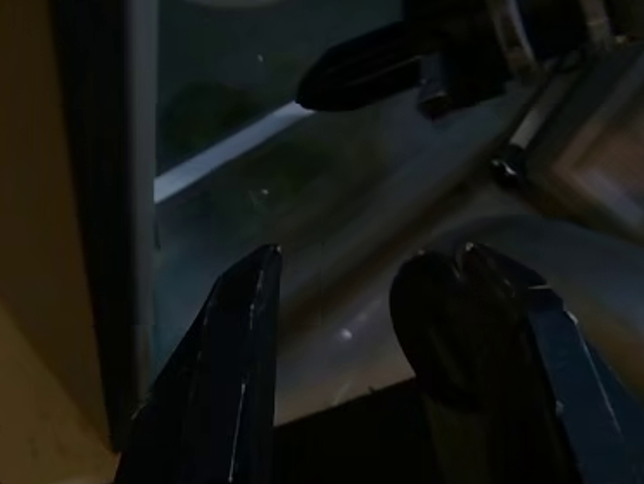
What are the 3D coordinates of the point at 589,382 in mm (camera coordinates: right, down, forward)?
(30, 16, 79)

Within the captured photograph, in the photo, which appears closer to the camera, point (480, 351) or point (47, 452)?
point (480, 351)

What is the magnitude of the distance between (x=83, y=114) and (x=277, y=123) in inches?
6.02

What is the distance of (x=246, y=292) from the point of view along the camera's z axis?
0.094 metres

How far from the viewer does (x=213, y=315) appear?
0.090m

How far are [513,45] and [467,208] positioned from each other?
0.471 m

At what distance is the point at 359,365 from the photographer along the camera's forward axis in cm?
65.3

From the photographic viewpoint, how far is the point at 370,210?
2.041ft

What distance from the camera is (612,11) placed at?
0.982 ft

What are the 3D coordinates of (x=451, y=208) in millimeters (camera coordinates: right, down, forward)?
(142, -38, 763)

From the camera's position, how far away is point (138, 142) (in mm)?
272

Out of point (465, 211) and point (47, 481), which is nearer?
point (47, 481)

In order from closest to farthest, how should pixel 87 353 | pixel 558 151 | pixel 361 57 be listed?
pixel 361 57
pixel 87 353
pixel 558 151

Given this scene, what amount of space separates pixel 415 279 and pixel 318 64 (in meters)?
0.126

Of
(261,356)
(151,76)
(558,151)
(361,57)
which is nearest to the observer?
(261,356)

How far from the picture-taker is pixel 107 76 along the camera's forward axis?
24.2 cm

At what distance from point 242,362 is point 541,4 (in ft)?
0.880

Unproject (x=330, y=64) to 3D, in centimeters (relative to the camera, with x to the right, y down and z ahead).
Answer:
(0.5, -9.2, 35.4)

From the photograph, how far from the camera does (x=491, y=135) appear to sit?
71.7 cm

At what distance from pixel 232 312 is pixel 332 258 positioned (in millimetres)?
516

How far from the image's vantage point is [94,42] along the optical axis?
230 millimetres

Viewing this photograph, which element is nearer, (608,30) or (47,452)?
(608,30)

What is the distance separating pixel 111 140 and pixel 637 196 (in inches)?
22.53
